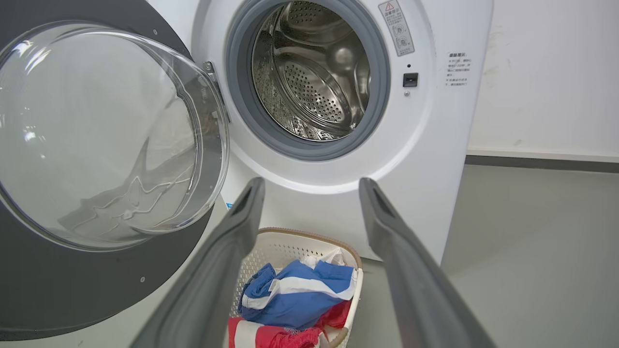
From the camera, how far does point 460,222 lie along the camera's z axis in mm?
729

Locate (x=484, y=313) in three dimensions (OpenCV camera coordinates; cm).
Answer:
(38.6, 31.3, 50.3)

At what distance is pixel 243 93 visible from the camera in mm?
541

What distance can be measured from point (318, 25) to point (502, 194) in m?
0.831

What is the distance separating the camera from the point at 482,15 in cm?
29.8

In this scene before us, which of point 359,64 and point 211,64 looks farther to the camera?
point 359,64

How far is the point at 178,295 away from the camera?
61 millimetres

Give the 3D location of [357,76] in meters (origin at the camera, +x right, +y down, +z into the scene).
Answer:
(0.161, -0.309, 0.779)

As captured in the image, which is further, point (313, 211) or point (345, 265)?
point (313, 211)

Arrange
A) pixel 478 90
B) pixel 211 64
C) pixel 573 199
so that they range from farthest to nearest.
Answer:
pixel 573 199 > pixel 211 64 > pixel 478 90

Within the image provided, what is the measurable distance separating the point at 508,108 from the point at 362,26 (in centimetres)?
78.1

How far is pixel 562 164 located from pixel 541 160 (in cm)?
7.2

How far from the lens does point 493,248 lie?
0.633 metres

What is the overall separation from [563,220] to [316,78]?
0.875 meters

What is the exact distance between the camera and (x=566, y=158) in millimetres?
830

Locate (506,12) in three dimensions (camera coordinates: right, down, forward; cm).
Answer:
(61.3, -48.8, 70.3)

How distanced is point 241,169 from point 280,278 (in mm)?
287

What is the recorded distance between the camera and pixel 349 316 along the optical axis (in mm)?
396

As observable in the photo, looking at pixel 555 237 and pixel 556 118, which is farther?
pixel 556 118

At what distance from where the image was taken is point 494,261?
60.2cm

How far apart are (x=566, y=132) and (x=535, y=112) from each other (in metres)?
0.131

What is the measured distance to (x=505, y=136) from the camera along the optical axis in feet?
2.882

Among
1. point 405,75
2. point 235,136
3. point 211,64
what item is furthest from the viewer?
point 235,136
